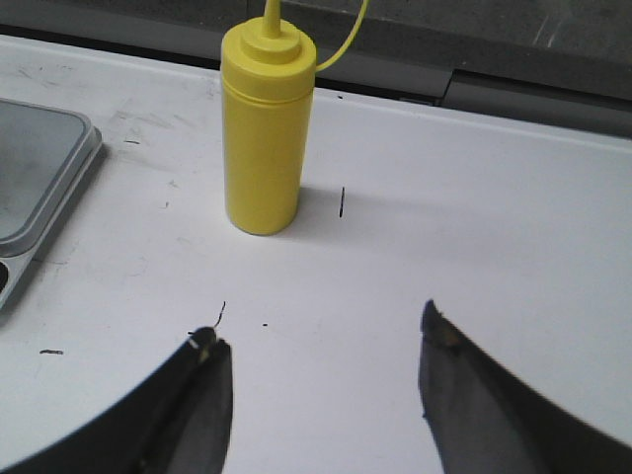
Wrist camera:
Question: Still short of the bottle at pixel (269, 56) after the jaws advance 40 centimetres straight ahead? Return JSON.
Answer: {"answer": false}

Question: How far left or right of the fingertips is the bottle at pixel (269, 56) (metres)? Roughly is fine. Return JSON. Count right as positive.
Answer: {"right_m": -0.03}

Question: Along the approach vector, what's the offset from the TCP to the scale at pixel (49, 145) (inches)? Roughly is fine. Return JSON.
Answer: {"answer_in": 12}

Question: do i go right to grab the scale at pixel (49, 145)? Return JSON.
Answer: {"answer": false}

